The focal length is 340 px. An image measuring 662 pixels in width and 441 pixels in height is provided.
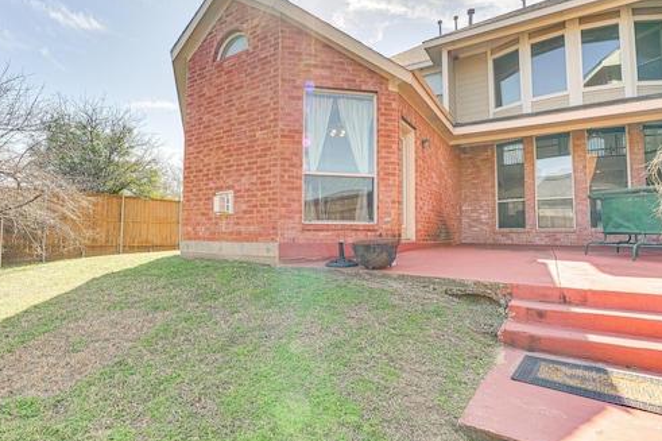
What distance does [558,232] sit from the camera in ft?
31.7

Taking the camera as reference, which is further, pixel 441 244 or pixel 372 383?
pixel 441 244

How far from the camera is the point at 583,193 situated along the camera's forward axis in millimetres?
9417

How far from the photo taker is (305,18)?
5736 mm

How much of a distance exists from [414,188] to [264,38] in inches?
169

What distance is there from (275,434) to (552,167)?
10315 mm

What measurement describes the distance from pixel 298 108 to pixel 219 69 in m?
2.10

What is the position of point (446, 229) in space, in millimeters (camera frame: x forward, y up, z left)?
(9792, -234, -3127)

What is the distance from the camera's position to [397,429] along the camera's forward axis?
2.17 metres

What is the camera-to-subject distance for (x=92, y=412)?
2310 mm

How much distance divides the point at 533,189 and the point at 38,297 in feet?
37.3

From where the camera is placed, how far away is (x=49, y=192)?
8.25 metres

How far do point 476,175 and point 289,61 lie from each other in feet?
23.8

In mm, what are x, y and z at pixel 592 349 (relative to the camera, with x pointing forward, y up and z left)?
(3067, -1054, -2126)

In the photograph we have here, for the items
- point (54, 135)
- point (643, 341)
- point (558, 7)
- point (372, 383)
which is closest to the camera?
point (372, 383)

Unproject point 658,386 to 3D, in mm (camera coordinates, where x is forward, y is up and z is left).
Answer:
(2659, -1151, -2269)

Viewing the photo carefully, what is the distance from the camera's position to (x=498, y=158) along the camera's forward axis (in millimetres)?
10600

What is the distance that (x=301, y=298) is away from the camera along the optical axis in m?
4.05

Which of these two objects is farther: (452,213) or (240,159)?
(452,213)

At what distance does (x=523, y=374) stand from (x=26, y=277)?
8.61 m

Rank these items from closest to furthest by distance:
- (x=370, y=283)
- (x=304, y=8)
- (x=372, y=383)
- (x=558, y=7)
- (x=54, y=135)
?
(x=372, y=383)
(x=370, y=283)
(x=304, y=8)
(x=558, y=7)
(x=54, y=135)

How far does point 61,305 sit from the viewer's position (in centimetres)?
433

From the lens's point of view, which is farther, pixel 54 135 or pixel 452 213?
pixel 54 135
